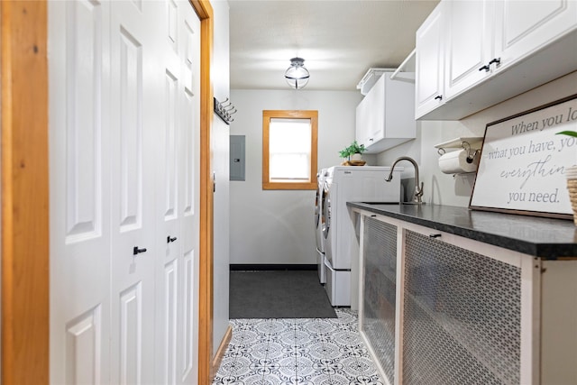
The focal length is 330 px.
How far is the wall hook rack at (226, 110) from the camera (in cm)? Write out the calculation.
Endpoints: (228, 98), (228, 124)
Real size ≈ 16.8 cm
Apparent size = 124 - 98 = 26 px
Depth = focal length × real size / apparent size = 330 × 16.8 / 26 = 213.2 cm
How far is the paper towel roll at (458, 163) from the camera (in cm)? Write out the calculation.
Endpoints: (437, 162), (478, 160)
Real size ≈ 24.3 cm
Apparent size = √((478 - 437)² + (162 - 160)²) = 41 px
Depth = focal length × real size / apparent size = 330 × 24.3 / 41 = 195.6 cm
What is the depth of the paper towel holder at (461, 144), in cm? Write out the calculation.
Endpoints: (434, 147), (481, 147)
Real size ≈ 29.1 cm
Apparent size = 481 - 434 = 47 px
Depth = focal length × real size / apparent size = 330 × 29.1 / 47 = 204.3 cm
